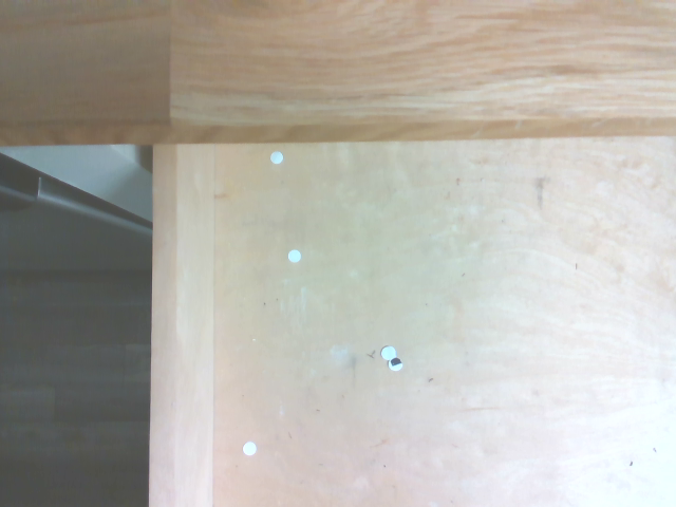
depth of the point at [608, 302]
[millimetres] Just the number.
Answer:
383
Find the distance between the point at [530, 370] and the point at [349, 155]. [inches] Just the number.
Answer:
7
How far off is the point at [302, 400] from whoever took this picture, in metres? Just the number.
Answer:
0.37
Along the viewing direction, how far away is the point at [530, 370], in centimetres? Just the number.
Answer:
38
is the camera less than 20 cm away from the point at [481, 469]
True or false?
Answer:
False.
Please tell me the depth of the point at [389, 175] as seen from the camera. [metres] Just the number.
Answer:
0.38
